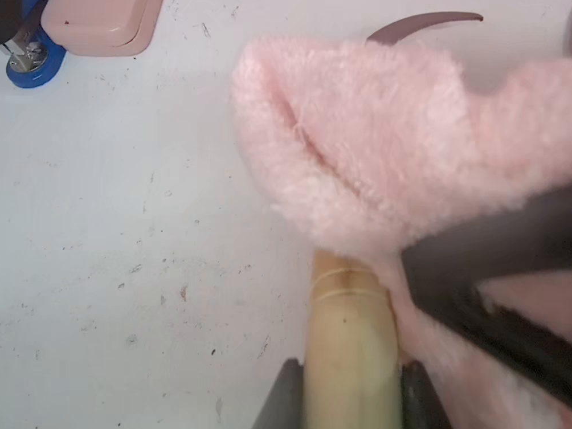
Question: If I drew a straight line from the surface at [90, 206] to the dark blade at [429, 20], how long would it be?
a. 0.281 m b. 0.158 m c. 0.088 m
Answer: a

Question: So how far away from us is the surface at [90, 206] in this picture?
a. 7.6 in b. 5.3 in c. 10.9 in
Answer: c

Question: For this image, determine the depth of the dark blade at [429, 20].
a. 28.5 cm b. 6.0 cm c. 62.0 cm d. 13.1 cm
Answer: a

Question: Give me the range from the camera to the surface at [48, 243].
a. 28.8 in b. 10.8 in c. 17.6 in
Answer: b

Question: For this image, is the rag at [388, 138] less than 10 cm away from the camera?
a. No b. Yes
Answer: b

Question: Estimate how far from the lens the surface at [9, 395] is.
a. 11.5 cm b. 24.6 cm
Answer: b

